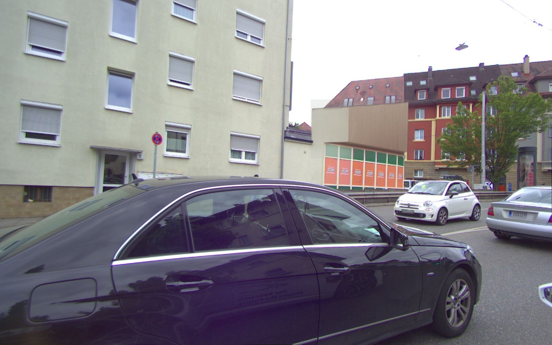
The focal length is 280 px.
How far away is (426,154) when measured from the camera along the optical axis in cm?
4640

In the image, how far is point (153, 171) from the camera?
11.6 metres

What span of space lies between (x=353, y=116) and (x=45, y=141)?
47314 mm

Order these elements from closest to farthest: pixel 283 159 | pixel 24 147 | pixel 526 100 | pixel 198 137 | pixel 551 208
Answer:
pixel 551 208
pixel 24 147
pixel 198 137
pixel 283 159
pixel 526 100

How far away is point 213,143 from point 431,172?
43.2 m

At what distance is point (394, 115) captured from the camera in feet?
159

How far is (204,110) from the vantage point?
12.8m

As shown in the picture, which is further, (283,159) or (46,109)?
(283,159)

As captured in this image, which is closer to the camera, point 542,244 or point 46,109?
point 542,244

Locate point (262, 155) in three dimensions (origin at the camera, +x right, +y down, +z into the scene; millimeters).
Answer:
(-803, -951, 14449)

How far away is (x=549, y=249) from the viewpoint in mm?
6092

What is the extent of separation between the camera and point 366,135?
1969 inches

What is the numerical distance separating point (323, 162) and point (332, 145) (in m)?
1.24

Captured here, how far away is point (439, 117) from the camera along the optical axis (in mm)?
45276

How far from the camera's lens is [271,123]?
1480 centimetres

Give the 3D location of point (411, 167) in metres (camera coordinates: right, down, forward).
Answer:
(22.22, -1.17, 47.16)

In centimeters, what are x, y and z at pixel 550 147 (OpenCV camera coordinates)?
(3870, -374, 4020)

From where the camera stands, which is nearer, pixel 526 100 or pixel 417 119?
pixel 526 100

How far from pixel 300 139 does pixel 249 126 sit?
3270 millimetres

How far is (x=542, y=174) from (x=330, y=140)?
4260cm

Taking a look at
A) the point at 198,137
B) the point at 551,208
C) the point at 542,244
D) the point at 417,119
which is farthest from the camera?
the point at 417,119

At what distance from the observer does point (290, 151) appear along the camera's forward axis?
15.5 metres

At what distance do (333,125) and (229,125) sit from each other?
41.1 metres
